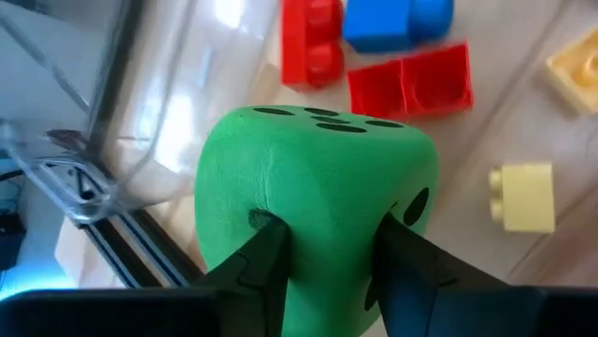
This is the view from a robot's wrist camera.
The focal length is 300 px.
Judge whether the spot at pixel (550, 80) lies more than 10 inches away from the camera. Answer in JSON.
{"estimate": false}

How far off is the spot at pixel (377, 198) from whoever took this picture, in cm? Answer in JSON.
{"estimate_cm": 8.7}

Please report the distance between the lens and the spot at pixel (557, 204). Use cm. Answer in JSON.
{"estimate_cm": 16.0}

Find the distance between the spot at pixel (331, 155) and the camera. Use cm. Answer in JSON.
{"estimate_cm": 8.6}

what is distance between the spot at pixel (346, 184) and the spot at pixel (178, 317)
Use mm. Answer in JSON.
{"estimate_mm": 57}

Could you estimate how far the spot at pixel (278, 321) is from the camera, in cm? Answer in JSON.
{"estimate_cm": 7.8}

